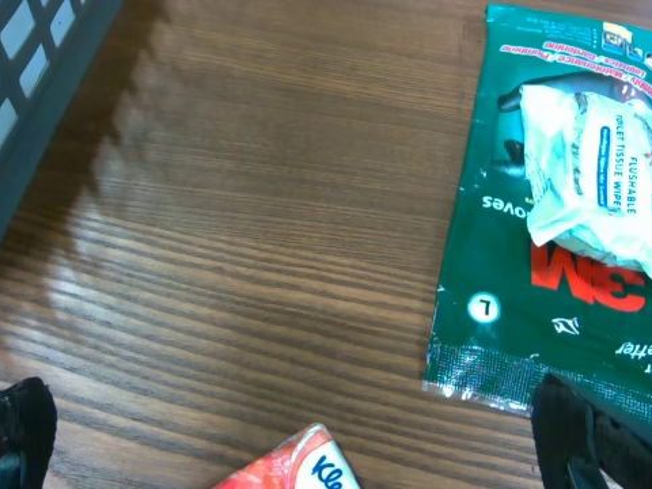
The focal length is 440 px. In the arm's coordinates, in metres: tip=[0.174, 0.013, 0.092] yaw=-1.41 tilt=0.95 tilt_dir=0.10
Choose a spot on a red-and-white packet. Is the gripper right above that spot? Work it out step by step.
Red-and-white packet: at (304, 466)
Going straight down, the gripper lands at: (279, 440)
Error right in the picture ≈ 0.010 m
Error up in the picture ≈ -0.011 m
Picture right, in the arm's axes = (cos(yaw), sin(yaw)) = (cos(-1.41), sin(-1.41)) = (0.160, -0.987)
Picture up, in the arm's axes = (-sin(yaw), cos(yaw)) = (0.987, 0.160)
Move = error right × picture right + error up × picture up = 0.010 × (0.160, -0.987) + (-0.011) × (0.987, 0.160) = (-0.009, -0.012) m
Target = tip + move = (0.174, 0.013) + (-0.009, -0.012) = (0.165, 0.001) m
Distance to move = √((-0.009)² + (-0.012)²) = 0.015 m
Lined up (within 0.02 m)? 0.015 < 0.02, so yes
